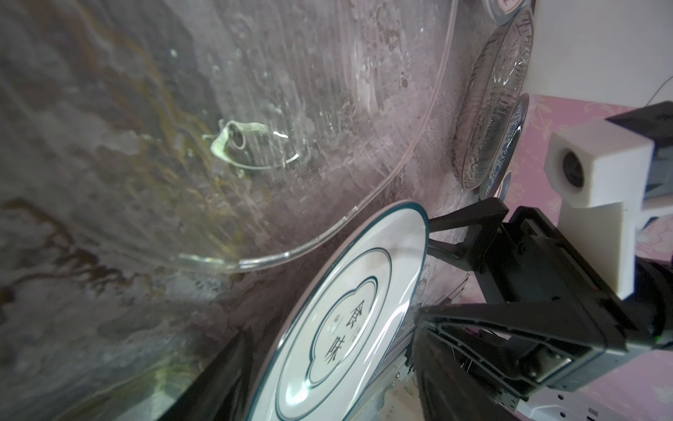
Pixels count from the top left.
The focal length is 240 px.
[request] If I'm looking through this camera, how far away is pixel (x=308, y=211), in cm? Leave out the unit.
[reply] 10.9
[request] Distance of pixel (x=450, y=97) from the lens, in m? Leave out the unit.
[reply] 0.185
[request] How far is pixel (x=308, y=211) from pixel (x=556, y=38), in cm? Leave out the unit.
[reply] 37.0
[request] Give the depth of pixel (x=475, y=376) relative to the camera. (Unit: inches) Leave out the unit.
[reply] 14.1
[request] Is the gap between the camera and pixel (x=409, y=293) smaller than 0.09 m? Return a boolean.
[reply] False
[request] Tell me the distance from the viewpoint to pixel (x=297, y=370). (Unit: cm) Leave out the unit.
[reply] 12.8
